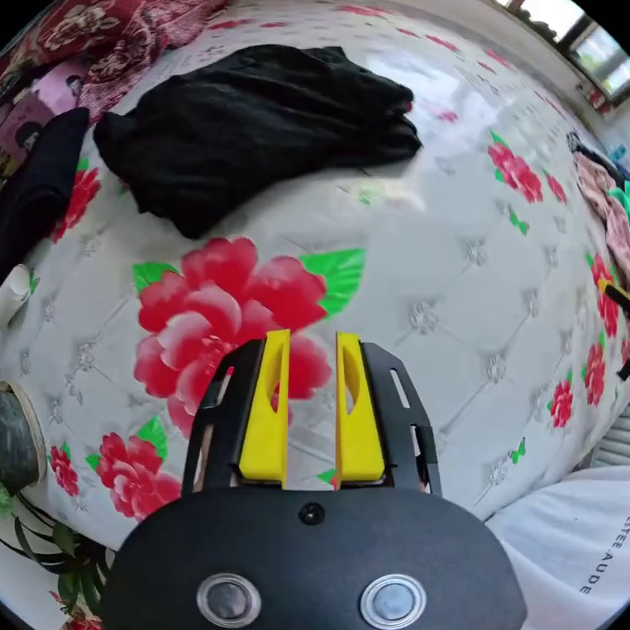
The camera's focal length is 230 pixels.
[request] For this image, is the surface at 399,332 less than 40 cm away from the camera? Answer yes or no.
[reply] yes
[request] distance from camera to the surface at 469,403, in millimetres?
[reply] roughly 225 mm
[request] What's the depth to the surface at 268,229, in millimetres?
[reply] roughly 243 mm
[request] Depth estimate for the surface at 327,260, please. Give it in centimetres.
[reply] roughly 24.1 cm
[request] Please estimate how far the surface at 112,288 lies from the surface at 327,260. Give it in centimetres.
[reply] roughly 26.4 cm
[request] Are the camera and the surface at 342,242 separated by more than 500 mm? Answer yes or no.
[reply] no
